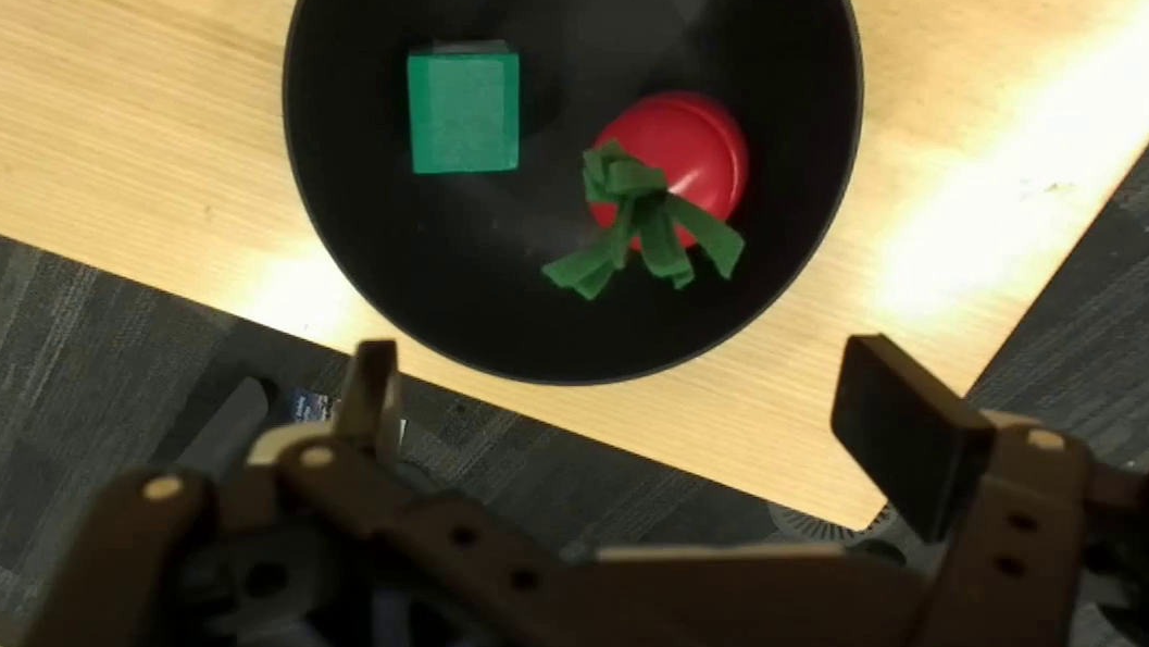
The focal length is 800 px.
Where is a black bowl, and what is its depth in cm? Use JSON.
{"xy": [635, 19], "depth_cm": 27.8}
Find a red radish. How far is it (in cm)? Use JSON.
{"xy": [678, 133], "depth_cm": 25.1}
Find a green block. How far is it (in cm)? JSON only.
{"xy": [461, 75], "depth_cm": 26.7}
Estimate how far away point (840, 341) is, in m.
0.325
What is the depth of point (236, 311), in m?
0.365
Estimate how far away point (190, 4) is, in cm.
30.3
